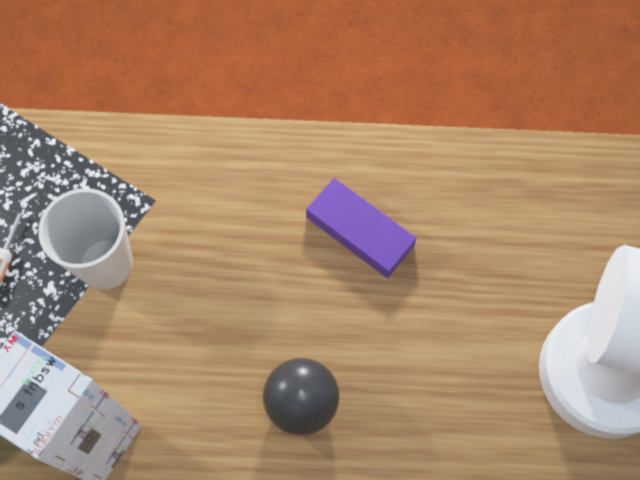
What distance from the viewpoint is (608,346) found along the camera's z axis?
2.057ft

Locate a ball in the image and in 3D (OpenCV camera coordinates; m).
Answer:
[301, 396], at (-0.015, 0.130, 0.743)

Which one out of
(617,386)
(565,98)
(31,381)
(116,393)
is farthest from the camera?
(565,98)

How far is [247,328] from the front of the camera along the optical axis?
0.832m

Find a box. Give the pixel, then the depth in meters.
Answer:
(60, 412), 0.615 meters

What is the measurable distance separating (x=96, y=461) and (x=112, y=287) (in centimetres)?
17.7

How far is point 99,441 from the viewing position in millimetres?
710

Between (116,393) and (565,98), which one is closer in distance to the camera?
(116,393)

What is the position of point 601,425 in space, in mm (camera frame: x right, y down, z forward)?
(241, 159, 766)

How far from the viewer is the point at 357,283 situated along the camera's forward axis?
0.848 m

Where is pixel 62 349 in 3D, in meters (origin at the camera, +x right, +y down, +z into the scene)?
(-0.237, 0.101, 0.825)

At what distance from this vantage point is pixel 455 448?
0.793 metres

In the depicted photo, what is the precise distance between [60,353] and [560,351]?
1.483 ft

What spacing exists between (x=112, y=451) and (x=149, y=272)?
0.176 meters

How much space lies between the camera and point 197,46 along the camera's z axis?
2.008 metres

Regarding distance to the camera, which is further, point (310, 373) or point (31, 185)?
point (31, 185)

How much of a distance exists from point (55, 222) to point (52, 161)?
0.127 m

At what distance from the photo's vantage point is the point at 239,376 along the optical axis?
816 mm

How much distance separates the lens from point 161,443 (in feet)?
2.605
